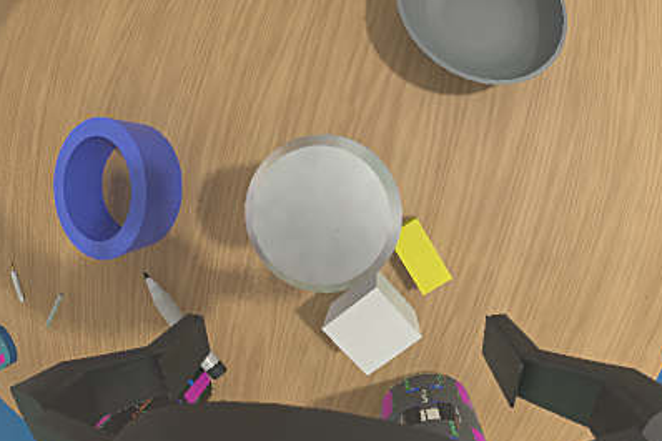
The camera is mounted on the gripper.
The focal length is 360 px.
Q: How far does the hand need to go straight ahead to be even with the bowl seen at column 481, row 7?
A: That'd be 14.6 centimetres.
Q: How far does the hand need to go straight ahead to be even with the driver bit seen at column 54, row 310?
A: That'd be 14.1 centimetres.
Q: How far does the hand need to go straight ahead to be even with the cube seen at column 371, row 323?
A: That'd be 9.7 centimetres.
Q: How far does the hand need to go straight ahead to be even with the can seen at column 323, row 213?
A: That'd be 1.2 centimetres.
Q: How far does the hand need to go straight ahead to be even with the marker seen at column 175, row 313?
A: That'd be 13.2 centimetres.
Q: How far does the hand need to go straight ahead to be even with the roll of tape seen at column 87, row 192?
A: That'd be 13.1 centimetres.
